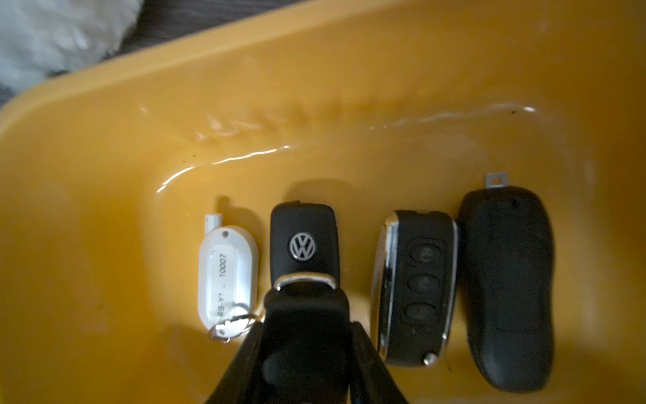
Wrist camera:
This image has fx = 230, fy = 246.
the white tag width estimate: 0.029 m
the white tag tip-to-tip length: 0.053 m
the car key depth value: 0.098 m
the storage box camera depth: 0.080 m
